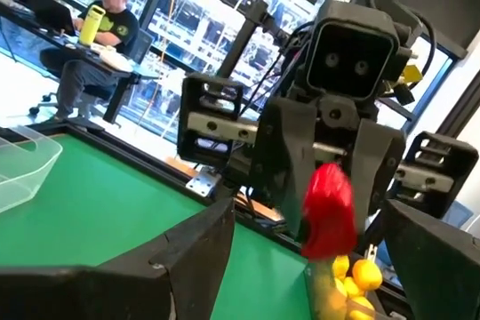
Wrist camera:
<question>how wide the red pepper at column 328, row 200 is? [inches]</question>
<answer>0.7</answer>
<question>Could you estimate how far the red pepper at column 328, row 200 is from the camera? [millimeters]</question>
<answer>102</answer>
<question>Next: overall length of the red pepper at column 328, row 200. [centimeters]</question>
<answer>3.6</answer>
